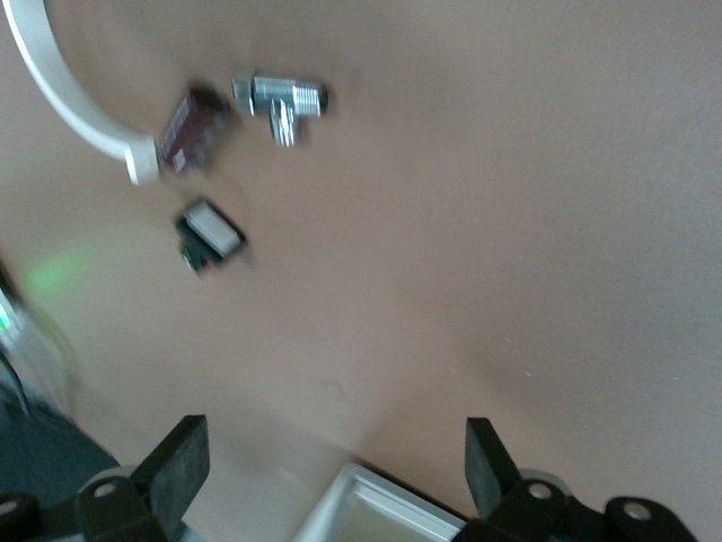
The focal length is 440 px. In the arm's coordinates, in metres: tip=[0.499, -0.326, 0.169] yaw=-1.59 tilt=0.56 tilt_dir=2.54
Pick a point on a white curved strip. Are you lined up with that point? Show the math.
White curved strip: at (58, 90)
Going straight down, the gripper lands at: (429, 238)
Error right in the image: about -0.283 m
Error up in the image: about 0.093 m
Image right, in the arm's axes = (cos(yaw), sin(yaw)) = (cos(-1.59), sin(-1.59)) = (-0.019, -1.000)
Image up, in the arm's axes = (-sin(yaw), cos(yaw)) = (1.000, -0.019)
Move = error right * image right + error up * image up = -0.283 * (-0.019, -1.000) + 0.093 * (1.000, -0.019) = (0.098, 0.281) m
New position = tip + move = (0.499, -0.326) + (0.098, 0.281) = (0.597, -0.045) m
Distance to move = sqrt(0.098^2 + 0.281^2) = 0.298 m
Lined up (within 0.02 m)? 0.298 >= 0.02, so no
